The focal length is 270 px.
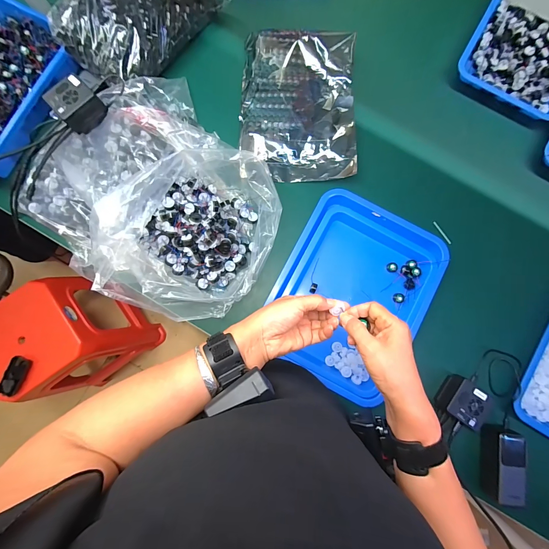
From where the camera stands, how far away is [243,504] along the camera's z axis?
169mm

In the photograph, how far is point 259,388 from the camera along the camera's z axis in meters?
0.279

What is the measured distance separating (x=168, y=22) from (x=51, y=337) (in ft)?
2.951

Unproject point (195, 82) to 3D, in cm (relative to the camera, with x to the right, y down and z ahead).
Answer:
(-20.3, -48.9, 70.0)

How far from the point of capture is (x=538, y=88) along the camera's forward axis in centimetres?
61.6

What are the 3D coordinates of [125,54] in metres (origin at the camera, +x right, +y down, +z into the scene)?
(-0.311, -0.458, 0.573)

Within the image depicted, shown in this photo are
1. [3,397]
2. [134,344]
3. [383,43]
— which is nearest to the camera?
[383,43]

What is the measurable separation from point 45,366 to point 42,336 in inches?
3.64

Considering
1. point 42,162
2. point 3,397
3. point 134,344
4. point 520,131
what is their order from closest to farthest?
point 42,162, point 520,131, point 3,397, point 134,344

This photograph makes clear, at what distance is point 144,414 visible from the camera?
26.5 cm

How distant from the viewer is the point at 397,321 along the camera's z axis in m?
0.326

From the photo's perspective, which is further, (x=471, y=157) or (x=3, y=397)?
(x=3, y=397)

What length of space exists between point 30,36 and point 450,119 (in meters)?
0.992

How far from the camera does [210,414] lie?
0.902ft

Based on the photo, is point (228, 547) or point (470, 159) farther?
point (470, 159)

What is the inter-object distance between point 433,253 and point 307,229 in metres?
0.270

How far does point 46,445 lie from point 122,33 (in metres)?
0.725

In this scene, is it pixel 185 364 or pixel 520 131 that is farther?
pixel 520 131

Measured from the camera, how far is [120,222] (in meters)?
0.442

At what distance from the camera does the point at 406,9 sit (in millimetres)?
637

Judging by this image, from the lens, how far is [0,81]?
0.584 metres

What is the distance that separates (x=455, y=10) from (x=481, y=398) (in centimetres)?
81.3

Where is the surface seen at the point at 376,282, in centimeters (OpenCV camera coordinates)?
(22.1, 1.7, 59.4)
